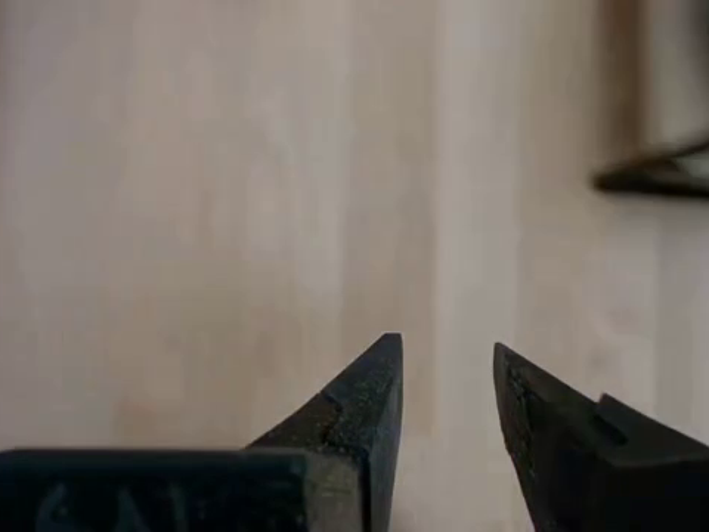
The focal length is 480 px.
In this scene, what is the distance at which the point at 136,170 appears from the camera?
0.207m

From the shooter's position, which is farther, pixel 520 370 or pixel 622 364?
pixel 622 364

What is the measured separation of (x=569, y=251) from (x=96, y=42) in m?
0.243

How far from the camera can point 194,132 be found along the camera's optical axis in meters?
0.212

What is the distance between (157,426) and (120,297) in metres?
0.056

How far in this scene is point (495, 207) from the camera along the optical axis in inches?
9.52

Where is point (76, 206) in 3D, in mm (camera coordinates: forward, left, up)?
(202, 112, 24)

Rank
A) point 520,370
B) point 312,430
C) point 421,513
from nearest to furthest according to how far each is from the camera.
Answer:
point 312,430 < point 520,370 < point 421,513

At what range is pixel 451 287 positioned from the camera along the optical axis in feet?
0.772

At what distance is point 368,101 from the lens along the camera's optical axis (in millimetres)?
229

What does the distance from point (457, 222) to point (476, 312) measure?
0.047 meters

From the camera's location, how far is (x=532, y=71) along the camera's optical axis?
0.249 meters

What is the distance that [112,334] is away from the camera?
7.98 inches

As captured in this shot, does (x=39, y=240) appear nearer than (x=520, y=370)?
No

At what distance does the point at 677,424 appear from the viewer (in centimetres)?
26.3

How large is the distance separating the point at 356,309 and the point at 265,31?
0.133 m

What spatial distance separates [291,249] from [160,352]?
2.75 inches

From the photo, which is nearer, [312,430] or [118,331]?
[312,430]

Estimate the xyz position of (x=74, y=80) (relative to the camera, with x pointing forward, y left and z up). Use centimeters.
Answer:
(20.3, 11.3, 7.5)

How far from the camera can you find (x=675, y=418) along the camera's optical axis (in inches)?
10.34

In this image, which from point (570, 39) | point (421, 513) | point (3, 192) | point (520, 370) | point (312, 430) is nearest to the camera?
point (312, 430)

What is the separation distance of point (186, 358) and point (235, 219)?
0.063 meters

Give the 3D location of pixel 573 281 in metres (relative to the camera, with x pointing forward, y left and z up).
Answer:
(0.251, -0.120, -0.009)
